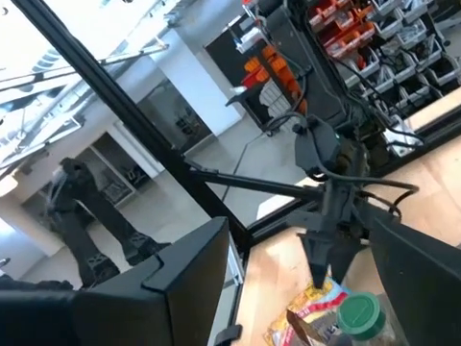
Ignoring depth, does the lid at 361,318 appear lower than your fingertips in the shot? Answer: Yes.
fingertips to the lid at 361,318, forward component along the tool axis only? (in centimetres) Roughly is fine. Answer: The axial distance from the jaws to the lid at 361,318 is 12 cm.
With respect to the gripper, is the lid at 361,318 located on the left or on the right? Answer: Relative to the end effector, the lid at 361,318 falls on the right.
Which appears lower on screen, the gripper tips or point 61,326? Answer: In the picture, point 61,326 appears lower than the gripper tips.
